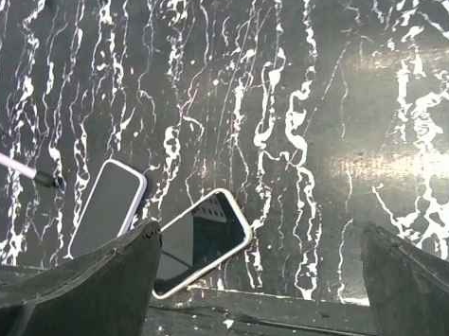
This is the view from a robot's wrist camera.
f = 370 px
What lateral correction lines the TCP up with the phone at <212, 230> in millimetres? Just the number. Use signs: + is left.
58
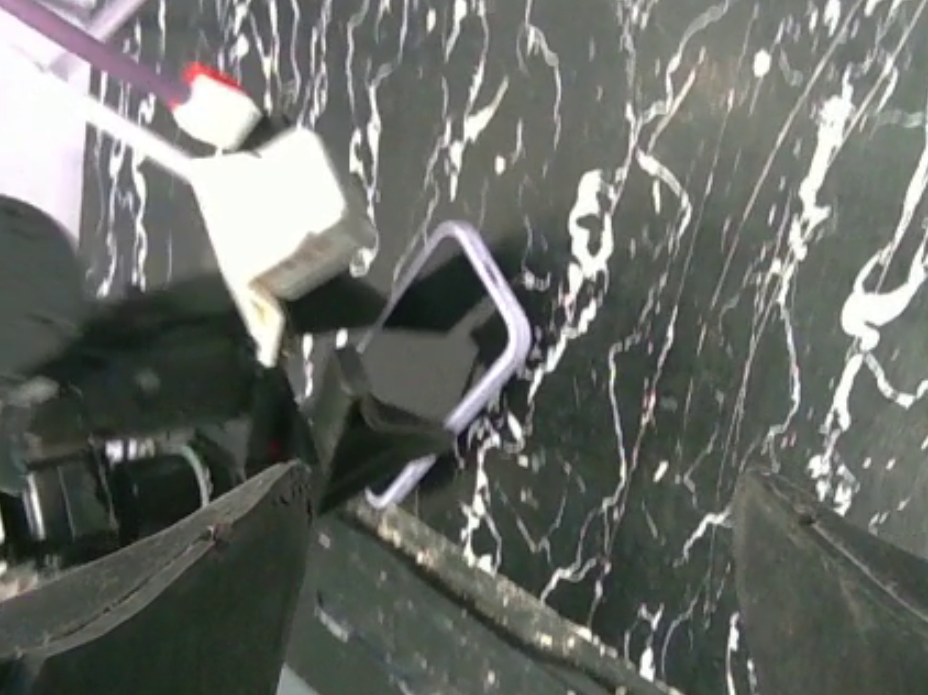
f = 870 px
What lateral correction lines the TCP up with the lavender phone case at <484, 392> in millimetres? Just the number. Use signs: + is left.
19
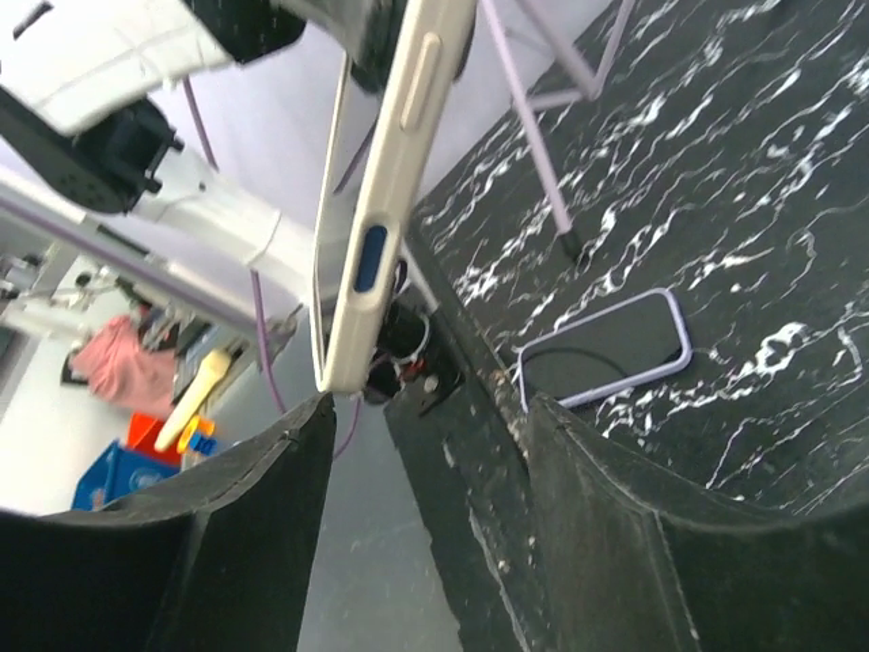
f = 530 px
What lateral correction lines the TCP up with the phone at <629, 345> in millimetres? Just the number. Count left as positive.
-165
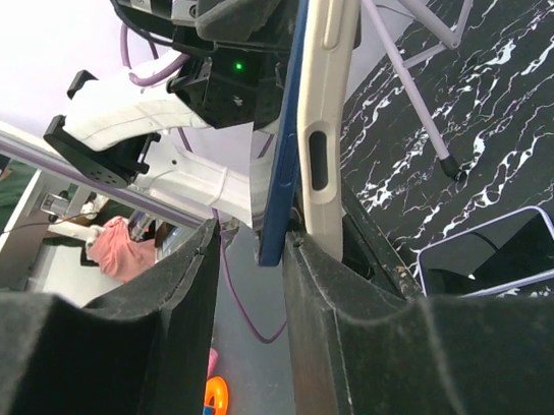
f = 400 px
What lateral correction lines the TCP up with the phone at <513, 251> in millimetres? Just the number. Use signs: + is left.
-275
